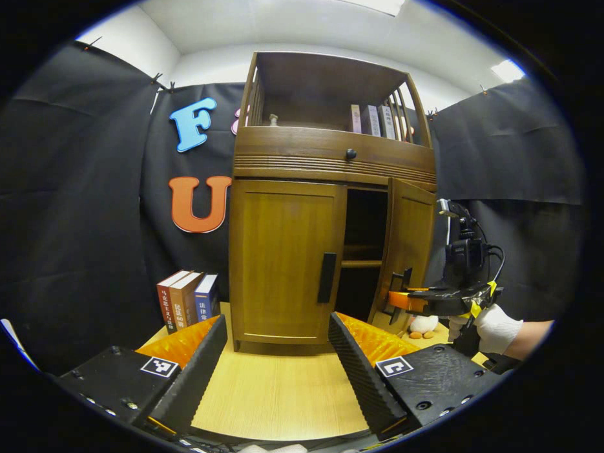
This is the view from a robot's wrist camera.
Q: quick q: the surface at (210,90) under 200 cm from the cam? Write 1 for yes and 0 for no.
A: 1
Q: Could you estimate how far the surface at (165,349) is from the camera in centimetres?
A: approximately 7.9 cm
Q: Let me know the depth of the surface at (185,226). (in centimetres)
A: approximately 88.3 cm
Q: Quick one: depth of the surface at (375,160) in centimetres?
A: approximately 50.3 cm
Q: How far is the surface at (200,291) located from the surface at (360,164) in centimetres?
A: approximately 56.6 cm
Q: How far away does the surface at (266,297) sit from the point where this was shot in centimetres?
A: approximately 52.1 cm
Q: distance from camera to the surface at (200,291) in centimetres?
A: approximately 47.6 cm
